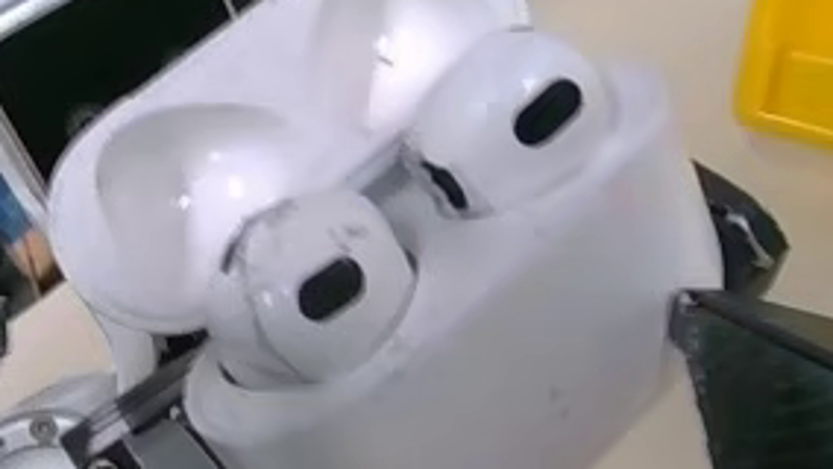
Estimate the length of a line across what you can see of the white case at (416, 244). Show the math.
Real size ≈ 5.8 cm
Opposite edges: (234, 27), (596, 458)
Size in pixels = √((596 − 234)² + (458 − 27)²) = 563 px
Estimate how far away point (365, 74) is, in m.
0.118
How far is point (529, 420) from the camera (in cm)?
11.3
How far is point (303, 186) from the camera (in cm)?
11.4
